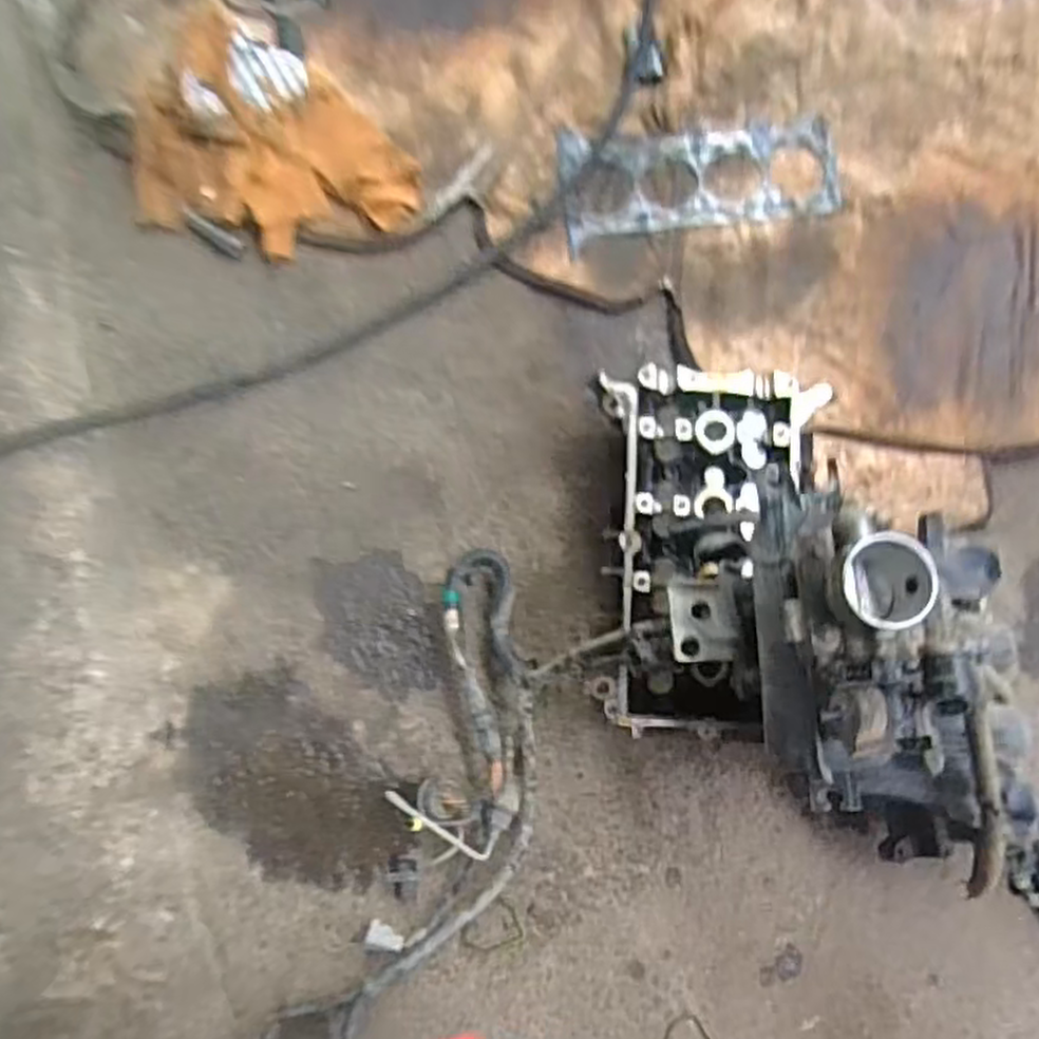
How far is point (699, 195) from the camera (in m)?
0.931
